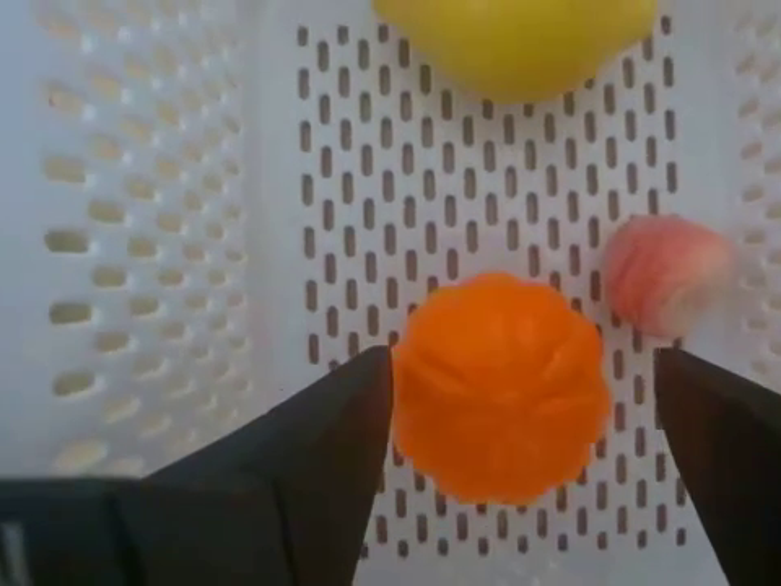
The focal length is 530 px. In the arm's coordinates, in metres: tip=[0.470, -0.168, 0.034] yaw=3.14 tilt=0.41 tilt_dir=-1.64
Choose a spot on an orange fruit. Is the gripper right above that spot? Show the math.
Orange fruit: at (500, 384)
Going straight down, the gripper lands at: (512, 379)
Error right in the picture: about -0.003 m
Error up in the picture: about -0.001 m
Picture right, in the arm's axes = (cos(yaw), sin(yaw)) = (cos(3.14), sin(3.14)) = (-1.000, 0.002)
Picture up, in the arm's axes = (-sin(yaw), cos(yaw)) = (-0.002, -1.000)
Move = error right * picture right + error up * picture up = -0.003 * (-1.000, 0.002) + (-0.001) * (-0.002, -1.000) = (0.003, 0.001) m
New position = tip + move = (0.470, -0.168) + (0.003, 0.001) = (0.473, -0.167) m
Distance to move = sqrt(0.003^2 + 0.001^2) = 0.003 m
Lined up (within 0.02 m)? 0.003 < 0.02, so yes
